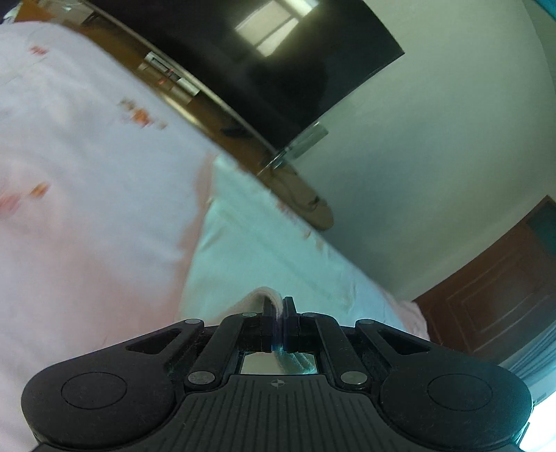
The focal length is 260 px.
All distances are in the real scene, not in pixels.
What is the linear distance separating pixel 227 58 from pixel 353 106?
1.940 feet

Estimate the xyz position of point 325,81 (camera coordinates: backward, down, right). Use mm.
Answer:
(-762, -533, 174)

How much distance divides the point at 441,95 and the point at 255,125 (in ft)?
3.042

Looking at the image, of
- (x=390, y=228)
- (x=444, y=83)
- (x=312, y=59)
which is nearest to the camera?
(x=312, y=59)

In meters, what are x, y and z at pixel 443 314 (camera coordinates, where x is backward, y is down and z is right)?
(-1.414, 0.482, 1.102)

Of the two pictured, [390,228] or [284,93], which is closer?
[284,93]

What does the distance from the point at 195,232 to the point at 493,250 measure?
1866 millimetres

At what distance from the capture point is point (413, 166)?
117.0 centimetres

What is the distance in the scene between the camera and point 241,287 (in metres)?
0.259

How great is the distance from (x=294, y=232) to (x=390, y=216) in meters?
1.083

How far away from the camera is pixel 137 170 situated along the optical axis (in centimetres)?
24.0

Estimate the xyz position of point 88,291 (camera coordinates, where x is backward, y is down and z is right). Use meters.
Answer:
(-0.137, 0.032, -0.118)

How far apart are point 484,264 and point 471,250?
144mm

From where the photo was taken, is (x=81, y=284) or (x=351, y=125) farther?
(x=351, y=125)

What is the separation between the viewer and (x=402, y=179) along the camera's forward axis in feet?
3.990

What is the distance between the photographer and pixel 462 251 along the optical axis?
1460 millimetres

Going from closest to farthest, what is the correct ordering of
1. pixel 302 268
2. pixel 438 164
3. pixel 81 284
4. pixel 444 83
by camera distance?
pixel 81 284
pixel 302 268
pixel 444 83
pixel 438 164

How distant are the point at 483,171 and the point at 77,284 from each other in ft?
5.753

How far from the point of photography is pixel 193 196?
292mm

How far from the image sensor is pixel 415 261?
5.040ft

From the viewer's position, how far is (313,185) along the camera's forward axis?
1246 mm

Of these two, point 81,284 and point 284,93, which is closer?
point 81,284

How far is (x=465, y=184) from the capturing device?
47.66 inches
